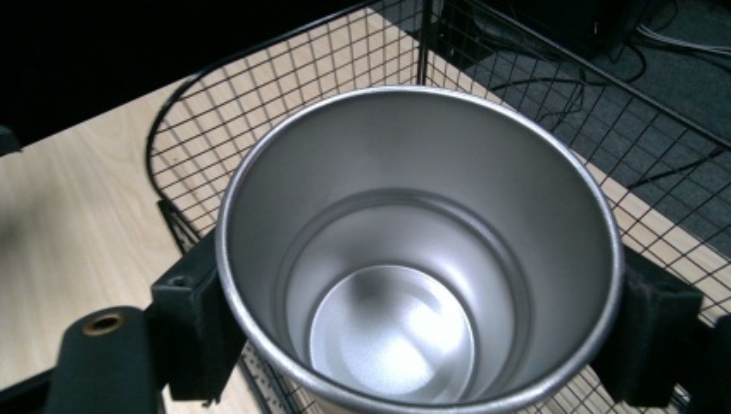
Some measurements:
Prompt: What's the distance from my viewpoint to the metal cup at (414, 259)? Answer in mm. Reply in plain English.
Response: From where the picture was taken, the metal cup at (414, 259) is about 123 mm away.

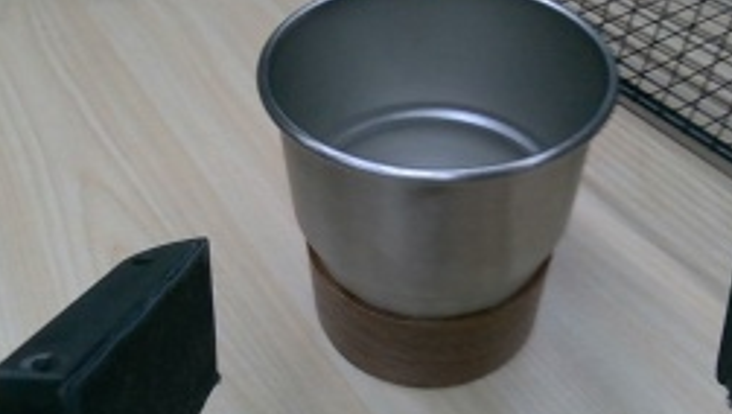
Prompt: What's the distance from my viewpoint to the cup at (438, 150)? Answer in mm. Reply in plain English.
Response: From where the picture was taken, the cup at (438, 150) is about 186 mm away.

